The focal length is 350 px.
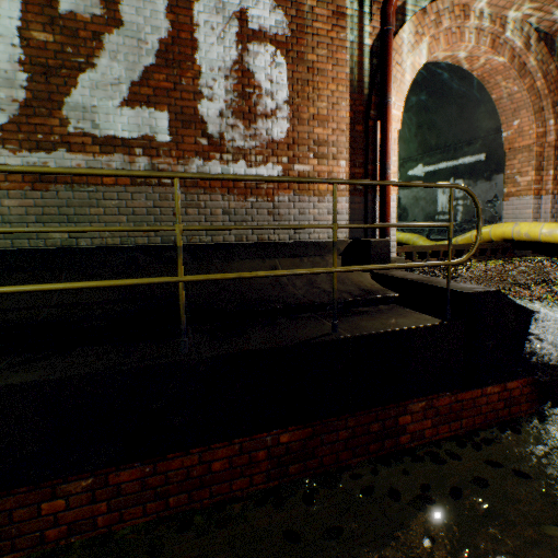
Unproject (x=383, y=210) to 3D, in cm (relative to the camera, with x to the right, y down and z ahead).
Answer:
(160, -106, 516)

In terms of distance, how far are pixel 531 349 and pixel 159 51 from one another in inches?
218

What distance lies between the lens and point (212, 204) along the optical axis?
4725 millimetres

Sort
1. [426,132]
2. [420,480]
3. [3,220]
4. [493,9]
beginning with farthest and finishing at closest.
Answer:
[426,132] → [493,9] → [3,220] → [420,480]

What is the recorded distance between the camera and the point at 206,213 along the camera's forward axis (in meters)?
4.72

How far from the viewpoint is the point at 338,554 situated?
3333 millimetres

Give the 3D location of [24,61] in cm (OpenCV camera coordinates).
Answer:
(-279, -241, 393)

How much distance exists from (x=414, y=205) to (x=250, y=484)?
10.0 metres

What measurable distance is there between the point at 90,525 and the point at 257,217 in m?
3.60

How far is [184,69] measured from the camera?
4.38 meters

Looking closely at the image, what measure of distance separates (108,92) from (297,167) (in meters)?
2.50

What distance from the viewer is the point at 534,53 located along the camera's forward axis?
19.1 feet

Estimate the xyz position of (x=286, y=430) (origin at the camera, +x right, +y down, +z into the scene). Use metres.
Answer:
(0.07, 1.24, 2.99)

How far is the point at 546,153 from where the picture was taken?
6.42 m

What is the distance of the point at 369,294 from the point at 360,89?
325 cm

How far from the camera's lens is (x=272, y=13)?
15.0 feet

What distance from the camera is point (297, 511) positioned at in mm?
3133

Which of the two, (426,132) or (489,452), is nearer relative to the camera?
(489,452)

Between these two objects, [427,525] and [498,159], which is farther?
[498,159]

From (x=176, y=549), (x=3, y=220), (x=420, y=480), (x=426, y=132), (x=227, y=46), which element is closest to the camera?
(x=176, y=549)

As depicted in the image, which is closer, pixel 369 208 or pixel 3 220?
pixel 3 220

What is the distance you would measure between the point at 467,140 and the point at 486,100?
113 cm

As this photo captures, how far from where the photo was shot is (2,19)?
150 inches
